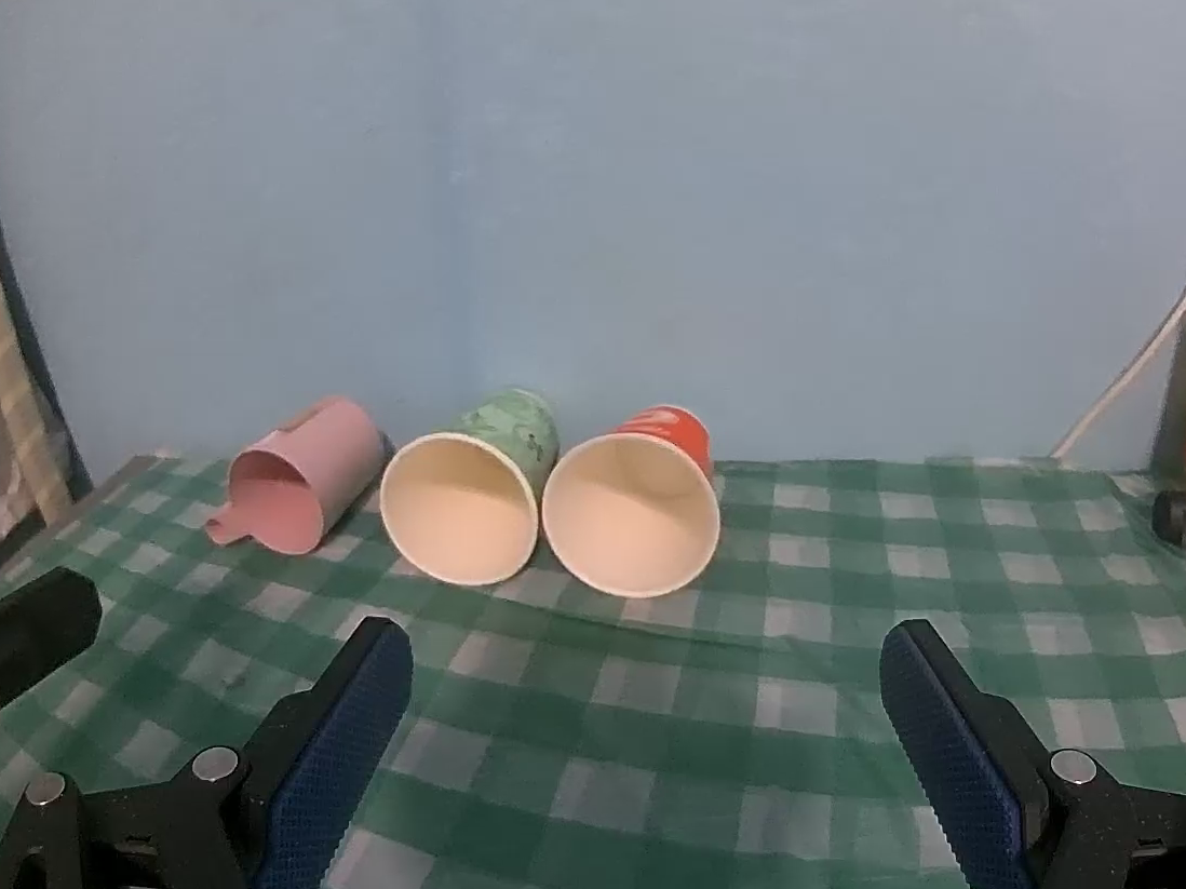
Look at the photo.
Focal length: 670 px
How wide should I open the fingers to get around the red paper cup at [630, 504] in cm?
I'd say 8.6 cm.
What is the depth value of the red paper cup at [630, 504] in cm?
Close to 35.8 cm.
Depth estimate for the green paper cup at [461, 489], please. [cm]
Roughly 37.7 cm.
